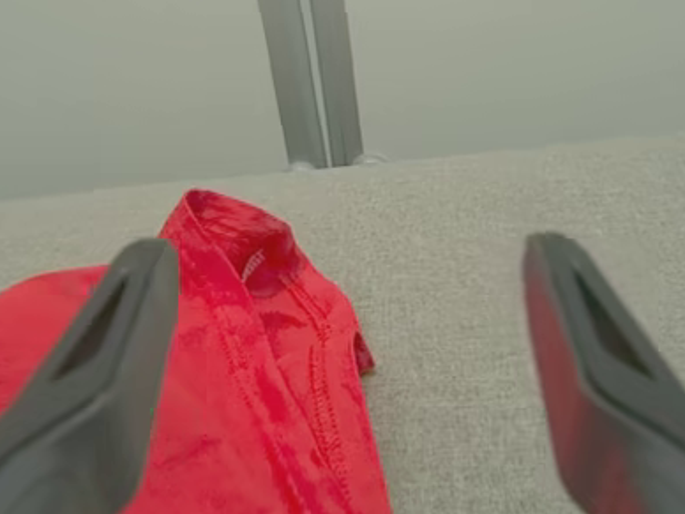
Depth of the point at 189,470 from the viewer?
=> approximately 26.5 cm
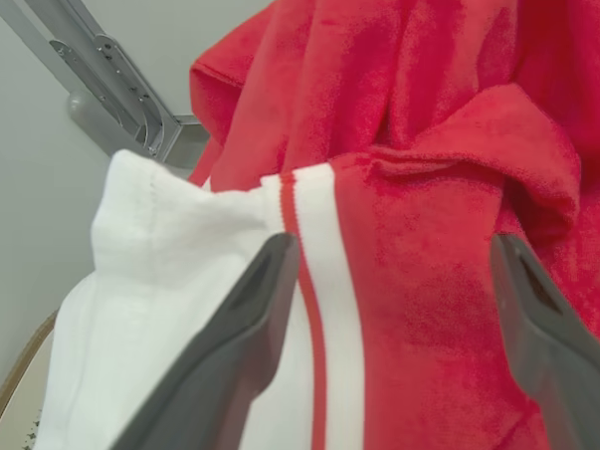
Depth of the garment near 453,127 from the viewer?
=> approximately 11.6 cm
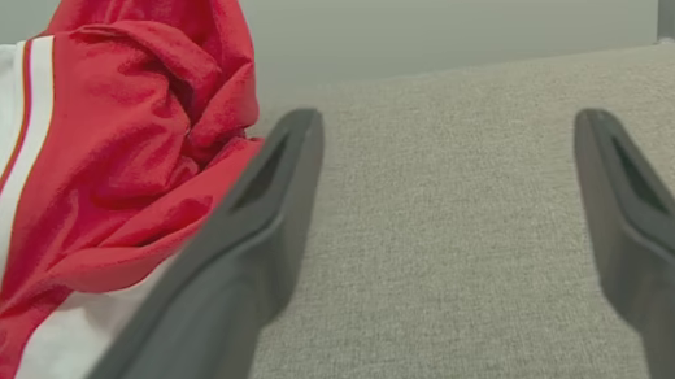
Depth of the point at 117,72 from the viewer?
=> approximately 32.0 cm
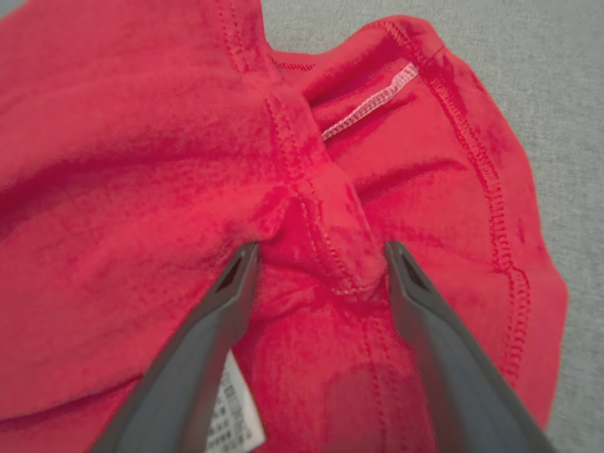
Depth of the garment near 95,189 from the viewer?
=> approximately 10.8 cm
